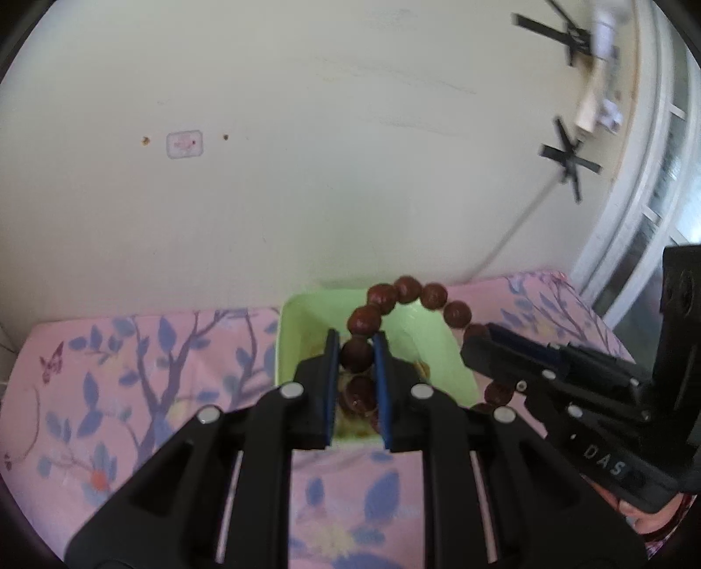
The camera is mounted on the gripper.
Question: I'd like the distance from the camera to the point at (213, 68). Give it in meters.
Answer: It's 0.144 m away.

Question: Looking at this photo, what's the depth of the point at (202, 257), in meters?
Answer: Looks like 0.253 m.

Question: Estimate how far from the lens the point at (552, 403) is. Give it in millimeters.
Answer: 76 mm from the camera.

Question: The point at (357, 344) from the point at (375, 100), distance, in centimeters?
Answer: 20.5 cm or so.

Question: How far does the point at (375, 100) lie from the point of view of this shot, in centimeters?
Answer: I'd say 20.2 cm.

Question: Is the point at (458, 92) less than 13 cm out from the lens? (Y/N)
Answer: N.

